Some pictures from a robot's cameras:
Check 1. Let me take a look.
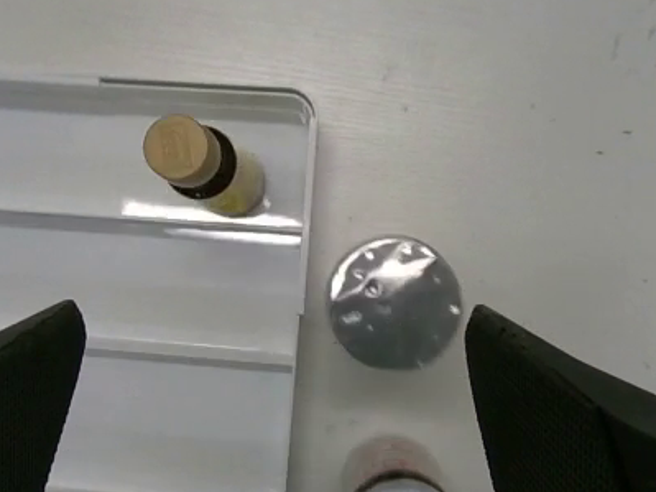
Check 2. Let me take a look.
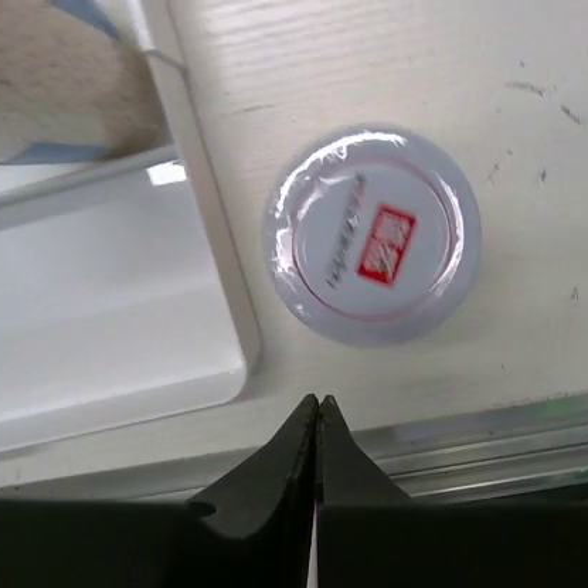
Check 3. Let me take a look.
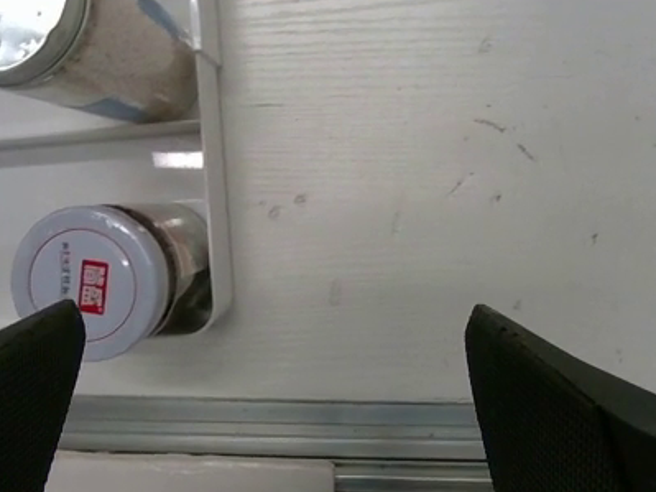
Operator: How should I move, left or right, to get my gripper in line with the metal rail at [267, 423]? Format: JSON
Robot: {"answer": "left"}
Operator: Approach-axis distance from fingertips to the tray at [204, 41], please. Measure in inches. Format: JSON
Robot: {"answer_in": 7.2}
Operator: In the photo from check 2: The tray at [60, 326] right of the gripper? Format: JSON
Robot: {"answer": false}
